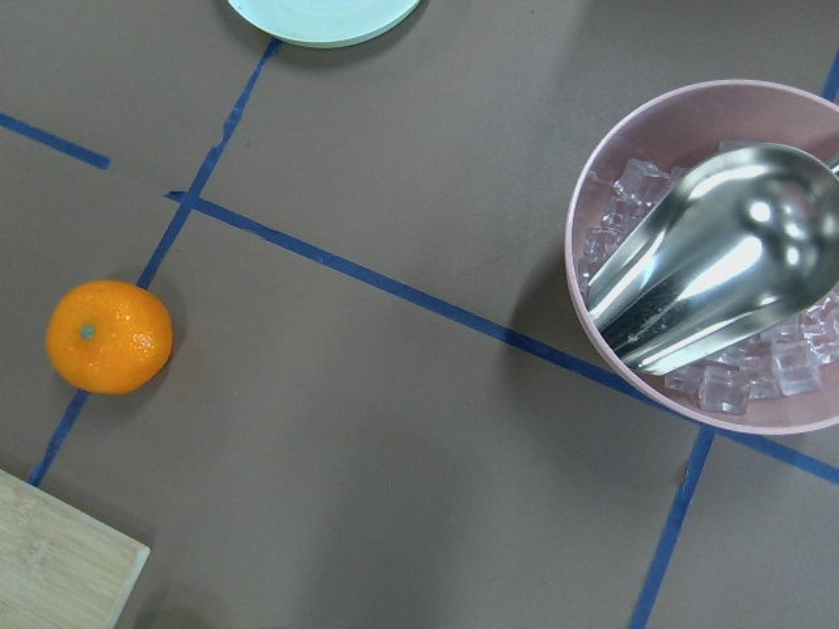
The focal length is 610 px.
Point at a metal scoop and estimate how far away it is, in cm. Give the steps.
Location: (736, 252)
Opposite edges: (684, 177), (761, 331)
Apparent size = sqrt((761 - 684)^2 + (331 - 177)^2) = 172 px
True size: about 9.7 cm
Distance = focal length * true size / apparent size = 610 * 9.7 / 172 = 34.4 cm
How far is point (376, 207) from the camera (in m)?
0.450
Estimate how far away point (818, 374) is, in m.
0.358
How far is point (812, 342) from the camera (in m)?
0.365
